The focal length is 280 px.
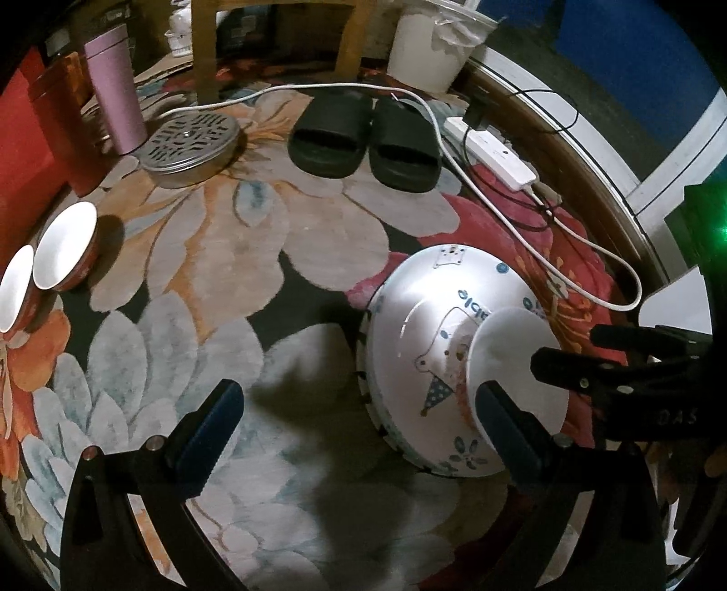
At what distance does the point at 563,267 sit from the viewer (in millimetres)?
351

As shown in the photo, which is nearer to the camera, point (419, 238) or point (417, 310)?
point (417, 310)

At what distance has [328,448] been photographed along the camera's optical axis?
19.7cm

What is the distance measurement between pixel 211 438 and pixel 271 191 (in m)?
0.272

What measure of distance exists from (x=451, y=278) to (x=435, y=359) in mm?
74

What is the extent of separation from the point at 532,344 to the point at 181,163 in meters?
0.384

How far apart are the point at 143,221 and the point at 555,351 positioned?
0.386m

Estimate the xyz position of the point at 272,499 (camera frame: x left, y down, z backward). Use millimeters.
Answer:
(70, 153, -171)

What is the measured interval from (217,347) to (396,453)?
0.172 m

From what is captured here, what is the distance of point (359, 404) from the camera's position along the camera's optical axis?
217mm

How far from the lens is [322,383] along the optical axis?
0.217m

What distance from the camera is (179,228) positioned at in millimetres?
243

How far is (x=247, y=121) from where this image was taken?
1.094 ft

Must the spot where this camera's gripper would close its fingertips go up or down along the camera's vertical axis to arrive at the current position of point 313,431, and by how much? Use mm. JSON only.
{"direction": "down", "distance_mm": 65}

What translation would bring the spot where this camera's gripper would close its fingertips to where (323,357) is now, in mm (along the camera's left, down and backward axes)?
(32, 10, -96)

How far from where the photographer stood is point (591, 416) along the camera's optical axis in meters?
0.254

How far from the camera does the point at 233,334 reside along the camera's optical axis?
21.7 cm

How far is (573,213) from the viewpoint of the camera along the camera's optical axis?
434 millimetres

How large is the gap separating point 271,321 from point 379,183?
0.694 feet

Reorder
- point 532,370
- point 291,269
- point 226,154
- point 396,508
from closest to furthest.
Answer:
point 532,370, point 396,508, point 291,269, point 226,154

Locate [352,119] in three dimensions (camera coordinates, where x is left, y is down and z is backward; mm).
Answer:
(13, -230, -297)

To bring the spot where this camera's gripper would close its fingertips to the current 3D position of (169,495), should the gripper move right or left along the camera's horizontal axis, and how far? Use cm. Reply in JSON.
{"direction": "left", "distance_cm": 5.1}

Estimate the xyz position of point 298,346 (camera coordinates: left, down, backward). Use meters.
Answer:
(0.053, 0.035, -0.226)

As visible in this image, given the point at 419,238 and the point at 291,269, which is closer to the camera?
the point at 291,269

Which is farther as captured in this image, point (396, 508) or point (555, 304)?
point (555, 304)

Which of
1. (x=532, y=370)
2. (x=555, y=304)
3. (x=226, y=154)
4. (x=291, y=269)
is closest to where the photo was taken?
(x=532, y=370)

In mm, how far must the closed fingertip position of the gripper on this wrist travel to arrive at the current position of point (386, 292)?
75
